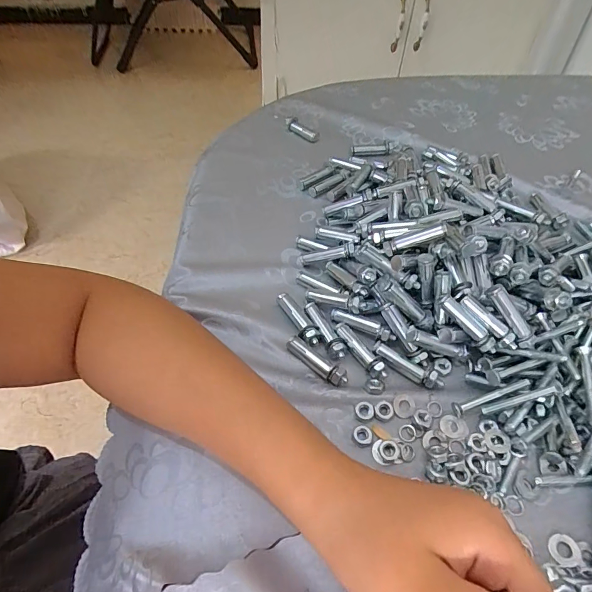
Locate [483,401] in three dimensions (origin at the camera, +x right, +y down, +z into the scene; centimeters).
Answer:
(13.2, 7.4, 27.5)

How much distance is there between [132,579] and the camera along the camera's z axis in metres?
0.219

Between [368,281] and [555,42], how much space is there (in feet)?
3.818

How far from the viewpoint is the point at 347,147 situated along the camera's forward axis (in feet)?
1.560

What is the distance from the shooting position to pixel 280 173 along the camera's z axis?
45.3cm

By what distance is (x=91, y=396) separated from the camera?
106.4 centimetres

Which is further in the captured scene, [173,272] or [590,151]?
[590,151]

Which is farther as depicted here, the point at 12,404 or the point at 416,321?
the point at 12,404

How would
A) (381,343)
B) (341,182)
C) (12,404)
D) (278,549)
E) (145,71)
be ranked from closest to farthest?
(278,549)
(381,343)
(341,182)
(12,404)
(145,71)

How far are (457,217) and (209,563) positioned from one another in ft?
1.045

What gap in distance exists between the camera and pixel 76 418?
3.398 ft

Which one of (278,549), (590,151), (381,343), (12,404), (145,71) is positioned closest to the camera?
(278,549)

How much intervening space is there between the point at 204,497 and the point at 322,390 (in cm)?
10.4

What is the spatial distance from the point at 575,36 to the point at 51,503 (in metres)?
1.488

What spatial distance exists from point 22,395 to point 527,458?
1.202 m

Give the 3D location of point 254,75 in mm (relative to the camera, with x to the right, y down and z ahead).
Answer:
(-252, -1331, 2360)

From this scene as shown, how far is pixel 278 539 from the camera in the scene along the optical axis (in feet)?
0.760

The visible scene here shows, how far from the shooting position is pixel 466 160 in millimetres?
464

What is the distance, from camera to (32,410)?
3.411ft

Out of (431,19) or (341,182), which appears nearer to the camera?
(341,182)

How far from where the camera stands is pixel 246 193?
437 mm

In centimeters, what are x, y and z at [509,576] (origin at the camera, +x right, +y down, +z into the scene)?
(8.1, 10.7, 14.9)

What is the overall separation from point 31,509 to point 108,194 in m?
1.403
